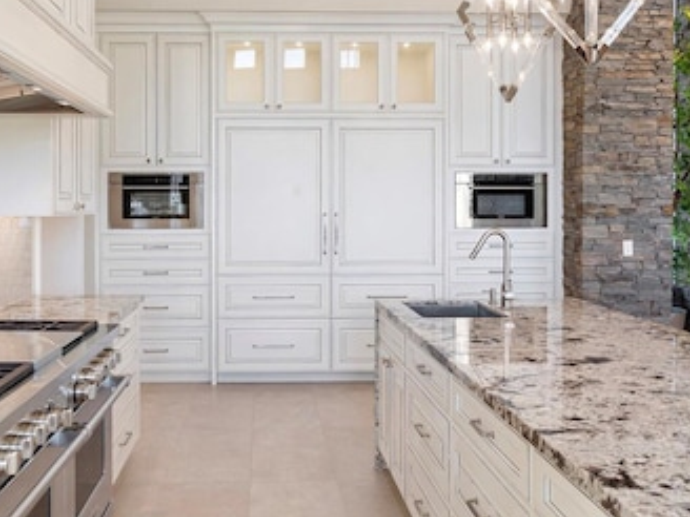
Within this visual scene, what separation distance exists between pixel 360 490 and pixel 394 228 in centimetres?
227

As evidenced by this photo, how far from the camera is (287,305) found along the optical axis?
5179mm

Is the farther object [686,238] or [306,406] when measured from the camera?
[686,238]

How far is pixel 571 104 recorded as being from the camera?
5.08 meters

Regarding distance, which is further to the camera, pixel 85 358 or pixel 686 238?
pixel 686 238

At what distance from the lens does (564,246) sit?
5255mm

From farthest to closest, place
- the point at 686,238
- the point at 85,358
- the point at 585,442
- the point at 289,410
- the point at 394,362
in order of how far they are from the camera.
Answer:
the point at 686,238 → the point at 289,410 → the point at 394,362 → the point at 85,358 → the point at 585,442

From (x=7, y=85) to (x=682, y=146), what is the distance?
5.11 metres

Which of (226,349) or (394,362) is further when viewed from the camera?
(226,349)

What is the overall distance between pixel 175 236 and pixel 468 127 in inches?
89.6

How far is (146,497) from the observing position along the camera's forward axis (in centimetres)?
321

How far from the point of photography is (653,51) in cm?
488

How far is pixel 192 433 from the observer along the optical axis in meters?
4.07

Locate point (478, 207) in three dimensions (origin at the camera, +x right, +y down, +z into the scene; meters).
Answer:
(0.97, -0.39, 5.29)

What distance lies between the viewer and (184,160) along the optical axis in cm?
499

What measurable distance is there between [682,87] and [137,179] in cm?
438

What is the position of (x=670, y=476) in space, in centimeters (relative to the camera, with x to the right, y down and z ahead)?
(52, 35, 123)

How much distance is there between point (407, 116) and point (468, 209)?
0.82m

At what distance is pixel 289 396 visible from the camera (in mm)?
4919

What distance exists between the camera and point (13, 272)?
11.1ft

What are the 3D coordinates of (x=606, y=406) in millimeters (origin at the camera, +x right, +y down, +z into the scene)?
(566, 318, 1638)

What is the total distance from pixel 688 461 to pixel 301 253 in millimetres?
3973

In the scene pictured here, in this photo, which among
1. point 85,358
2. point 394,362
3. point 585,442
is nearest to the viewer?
point 585,442
